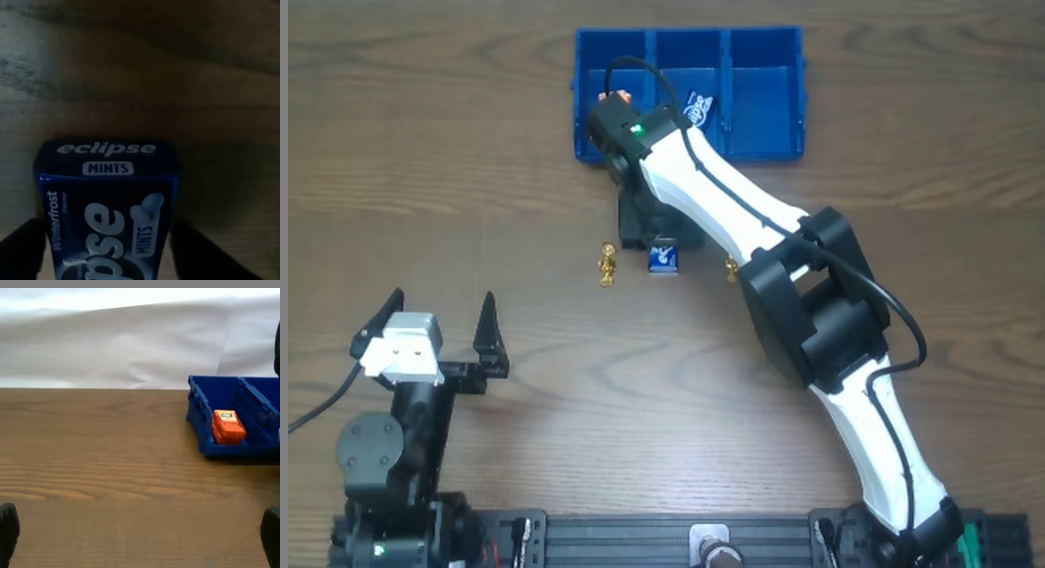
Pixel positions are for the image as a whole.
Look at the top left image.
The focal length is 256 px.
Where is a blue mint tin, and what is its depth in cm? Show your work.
Location: (106, 203)
Edges: (42, 208), (173, 208)
Size in the image = 173 - 42 = 131 px
Actual size ≈ 3.8 cm
Depth = focal length × actual size / size in the image = 256 × 3.8 / 131 = 7.4 cm
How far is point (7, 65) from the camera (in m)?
0.073
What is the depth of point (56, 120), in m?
0.081
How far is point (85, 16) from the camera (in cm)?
6.8
